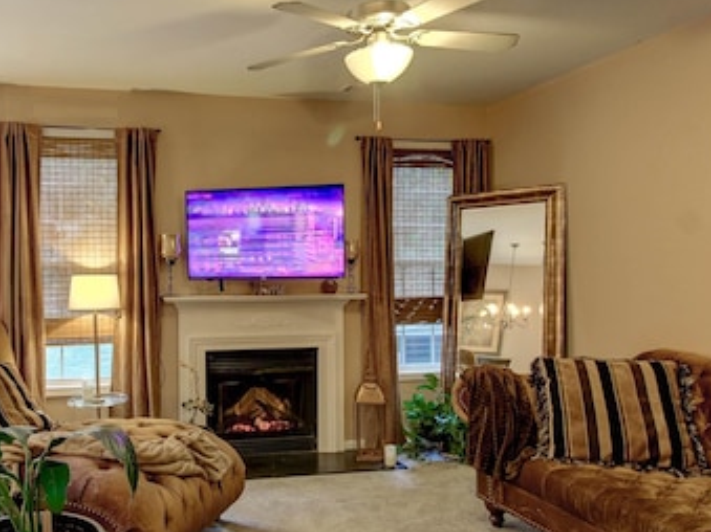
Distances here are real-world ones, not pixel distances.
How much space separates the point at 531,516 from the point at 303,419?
200 centimetres

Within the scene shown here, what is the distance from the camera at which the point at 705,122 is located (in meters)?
3.72

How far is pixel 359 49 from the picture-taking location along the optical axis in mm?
2803

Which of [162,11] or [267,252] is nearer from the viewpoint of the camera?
[162,11]

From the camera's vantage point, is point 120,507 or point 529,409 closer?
point 120,507

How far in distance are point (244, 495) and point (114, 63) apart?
2741mm

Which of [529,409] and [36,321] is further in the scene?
[36,321]

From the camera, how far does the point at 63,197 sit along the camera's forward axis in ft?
13.5

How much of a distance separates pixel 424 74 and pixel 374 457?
8.71 feet

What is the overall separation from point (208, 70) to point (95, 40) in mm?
804

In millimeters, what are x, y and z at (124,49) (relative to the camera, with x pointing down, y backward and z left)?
(-1243, -3509, 1325)

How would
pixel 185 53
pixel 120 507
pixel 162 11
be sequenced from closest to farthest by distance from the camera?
1. pixel 120 507
2. pixel 162 11
3. pixel 185 53

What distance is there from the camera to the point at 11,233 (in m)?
3.88

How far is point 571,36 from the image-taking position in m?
3.91

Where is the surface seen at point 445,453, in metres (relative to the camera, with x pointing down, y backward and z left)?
(1.38, -4.71, -0.63)

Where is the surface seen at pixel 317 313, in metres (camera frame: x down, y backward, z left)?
(0.35, -4.65, 0.30)

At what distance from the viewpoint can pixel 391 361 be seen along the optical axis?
4.83 meters

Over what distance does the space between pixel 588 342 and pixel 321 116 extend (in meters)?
2.43

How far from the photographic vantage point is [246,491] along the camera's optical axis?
3.67m

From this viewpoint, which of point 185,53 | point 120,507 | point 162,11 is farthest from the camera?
point 185,53

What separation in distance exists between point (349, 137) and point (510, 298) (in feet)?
5.49

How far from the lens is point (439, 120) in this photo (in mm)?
5222

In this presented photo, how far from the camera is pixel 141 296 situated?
13.7ft
